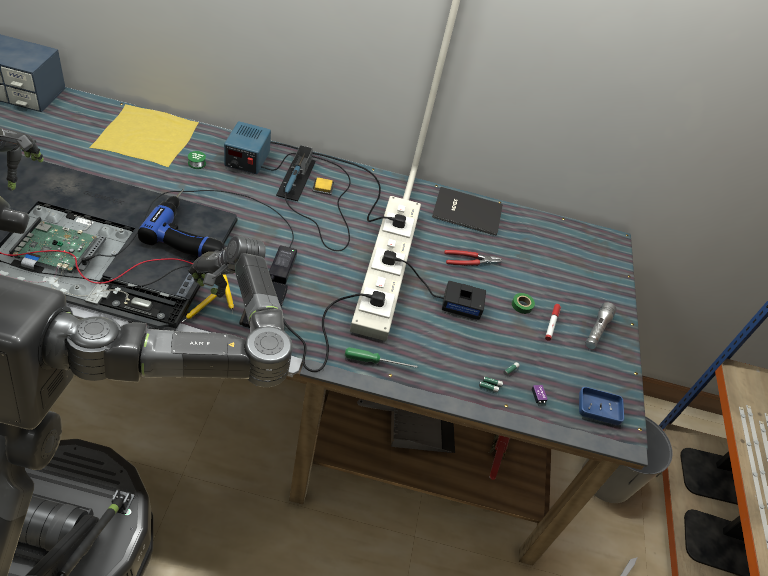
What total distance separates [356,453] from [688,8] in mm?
1592

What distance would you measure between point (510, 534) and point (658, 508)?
1.944ft

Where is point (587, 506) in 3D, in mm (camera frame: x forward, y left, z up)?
(2484, -729, -782)

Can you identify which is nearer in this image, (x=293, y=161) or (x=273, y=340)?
(x=273, y=340)

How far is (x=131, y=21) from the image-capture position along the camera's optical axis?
211.9 cm

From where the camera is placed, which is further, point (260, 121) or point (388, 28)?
point (260, 121)

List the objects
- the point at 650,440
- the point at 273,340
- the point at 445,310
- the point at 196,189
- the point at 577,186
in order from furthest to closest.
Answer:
the point at 650,440 → the point at 577,186 → the point at 196,189 → the point at 445,310 → the point at 273,340

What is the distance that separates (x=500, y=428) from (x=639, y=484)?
3.120ft

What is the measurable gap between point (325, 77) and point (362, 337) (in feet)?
2.779

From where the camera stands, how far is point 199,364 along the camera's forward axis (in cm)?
134.4

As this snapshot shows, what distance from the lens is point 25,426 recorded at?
4.424 feet

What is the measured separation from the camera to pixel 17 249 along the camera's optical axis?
1764 millimetres

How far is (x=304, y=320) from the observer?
5.943 ft

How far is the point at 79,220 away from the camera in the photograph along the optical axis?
6.208 ft

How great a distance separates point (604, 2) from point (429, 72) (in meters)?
0.512

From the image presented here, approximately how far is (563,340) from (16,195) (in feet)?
5.101

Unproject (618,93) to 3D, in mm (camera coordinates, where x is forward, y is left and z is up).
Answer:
(1981, -669, 555)

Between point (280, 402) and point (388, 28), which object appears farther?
point (280, 402)

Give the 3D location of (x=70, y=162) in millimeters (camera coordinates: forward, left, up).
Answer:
(2064, 933, 373)

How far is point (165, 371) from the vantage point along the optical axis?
1.347 meters

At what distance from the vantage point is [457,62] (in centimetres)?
200.8

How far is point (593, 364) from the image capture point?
73.84 inches

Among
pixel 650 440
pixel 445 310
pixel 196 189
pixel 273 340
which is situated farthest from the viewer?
pixel 650 440
